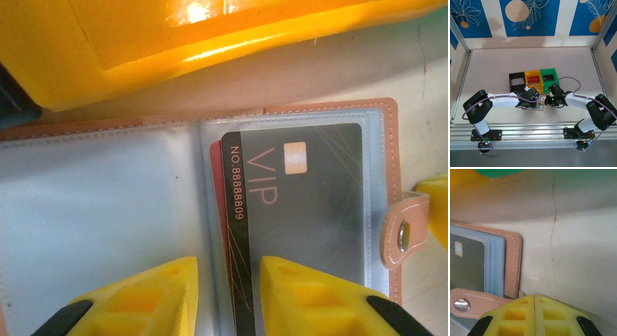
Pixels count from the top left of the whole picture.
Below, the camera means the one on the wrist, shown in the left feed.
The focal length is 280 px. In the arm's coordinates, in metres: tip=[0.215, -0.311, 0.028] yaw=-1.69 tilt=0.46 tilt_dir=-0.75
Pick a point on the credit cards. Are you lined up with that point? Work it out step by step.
Credit cards: at (301, 203)
Spot straight below the gripper: (227, 267)
Offset right in the image ≈ 0.028 m
Offset up in the image ≈ 0.021 m
Image right, in the arm's axes = (cos(yaw), sin(yaw)) = (cos(-1.69), sin(-1.69)) = (-0.119, -0.993)
Image up, in the arm's axes = (-sin(yaw), cos(yaw)) = (0.993, -0.119)
Move = offset right * image right + offset up * image up = 0.028 * (-0.119, -0.993) + 0.021 * (0.993, -0.119) = (0.018, -0.030) m
New position = tip + move = (0.215, -0.311) + (0.018, -0.030) = (0.233, -0.341) m
Distance to move = sqrt(0.018^2 + (-0.030)^2) = 0.035 m
Lined up (within 0.02 m)? 0.035 >= 0.02, so no
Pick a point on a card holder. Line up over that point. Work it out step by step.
Card holder: at (105, 210)
Spot straight below the gripper: (227, 267)
Offset right in the image ≈ -0.038 m
Offset up in the image ≈ 0.023 m
Image right, in the arm's axes = (cos(yaw), sin(yaw)) = (cos(-1.69), sin(-1.69)) = (-0.119, -0.993)
Image up, in the arm's axes = (-sin(yaw), cos(yaw)) = (0.993, -0.119)
Move = offset right * image right + offset up * image up = -0.038 * (-0.119, -0.993) + 0.023 * (0.993, -0.119) = (0.027, 0.035) m
New position = tip + move = (0.215, -0.311) + (0.027, 0.035) = (0.242, -0.276) m
Distance to move = sqrt(0.027^2 + 0.035^2) = 0.044 m
Lined up before moving (within 0.02 m)? 0.044 >= 0.02, so no
